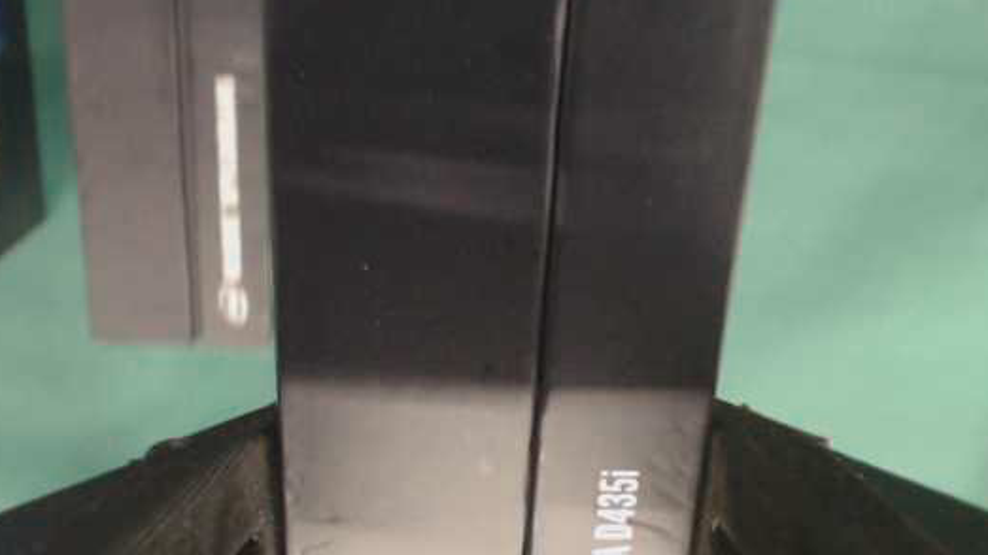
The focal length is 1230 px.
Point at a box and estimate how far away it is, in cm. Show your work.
Location: (511, 301)
Edge pixels: (278, 359), (718, 359)
Size in the image = 718 − 278 = 440 px
Actual size ≈ 4.9 cm
Distance = focal length × actual size ÷ size in the image = 1230 × 4.9 ÷ 440 = 13.7 cm
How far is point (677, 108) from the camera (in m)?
0.124
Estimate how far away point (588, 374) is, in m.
0.138
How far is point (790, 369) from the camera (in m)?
0.474
